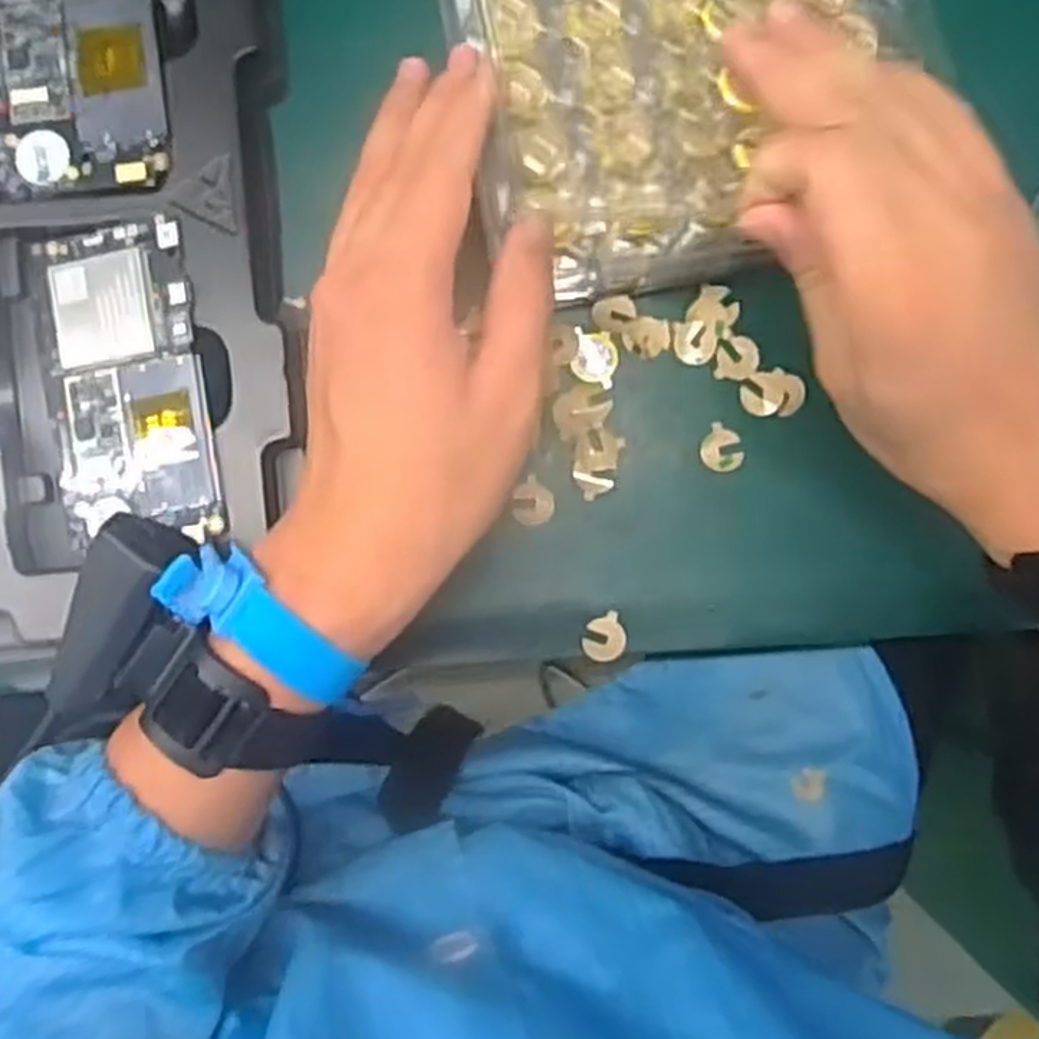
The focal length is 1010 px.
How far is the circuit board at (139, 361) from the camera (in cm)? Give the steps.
Edge pixels: (128, 221), (197, 538)
True span: about 12.4 cm
Span in the image = sqrt((197 - 128)^2 + (538 - 221)^2) = 324 px
Depth = focal length * true span / span in the image = 1010 * 12.4 / 324 = 38.7 cm
